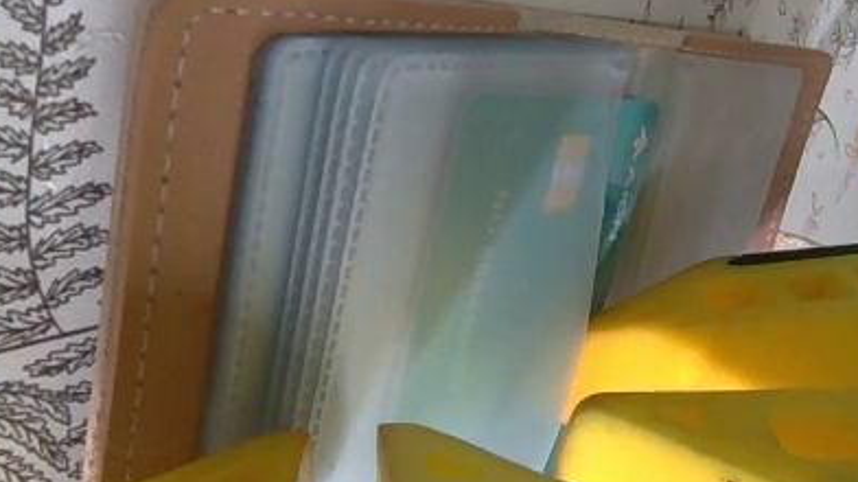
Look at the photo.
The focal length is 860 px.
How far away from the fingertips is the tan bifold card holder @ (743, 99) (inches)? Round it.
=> The tan bifold card holder @ (743, 99) is 4 in away.
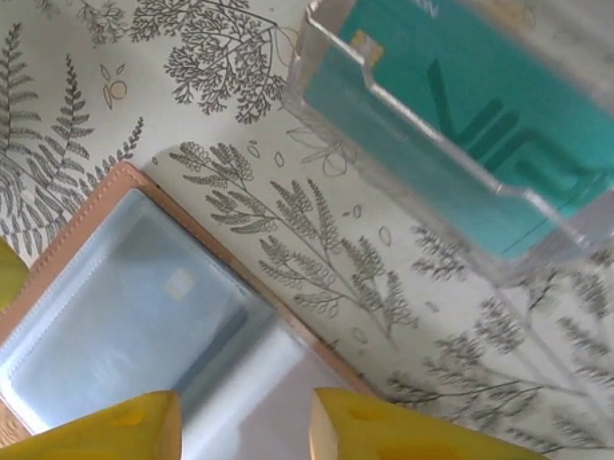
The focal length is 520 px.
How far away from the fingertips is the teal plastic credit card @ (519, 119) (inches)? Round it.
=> The teal plastic credit card @ (519, 119) is 4 in away.
